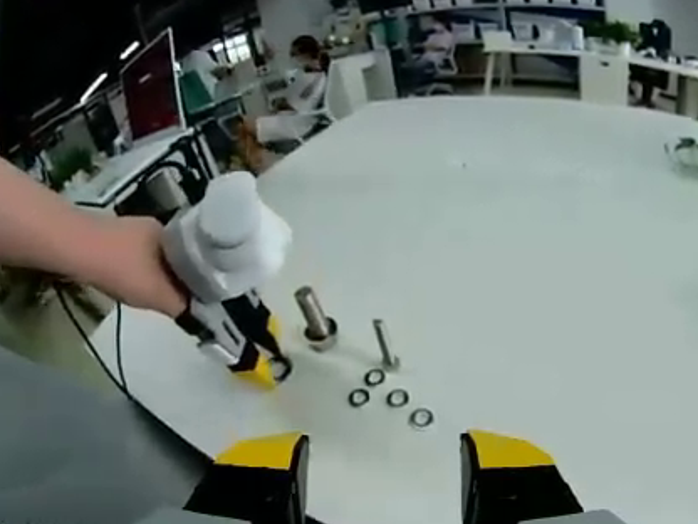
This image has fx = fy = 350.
Question: What is the depth value of pixel (287, 20) in cm?
Answer: 435.9cm

Question: Which object lies further away from the lens, pixel (133, 455) or pixel (504, 141)?
Answer: pixel (504, 141)

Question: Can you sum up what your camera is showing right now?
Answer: A person's arm reaches over a white table with a hand-held gripper that has yellow-and-black jaws, near some small metal rings and two upright metal pieces, with people at desks in the background.

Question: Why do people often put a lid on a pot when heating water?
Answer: A lid keeps heat and steam in, so the water boils sooner.

Question: 800cm — is pixel (356, 69) closer than that to the camera?
Answer: yep

Question: I'm trying to figure out if the threaded stud at (385, 345) or pixel (343, 150) is closer to the camera. Which?
Answer: the threaded stud at (385, 345)

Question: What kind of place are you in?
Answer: An office

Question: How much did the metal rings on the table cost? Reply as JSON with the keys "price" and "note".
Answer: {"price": null, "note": "The photo can't show what the rings cost."}

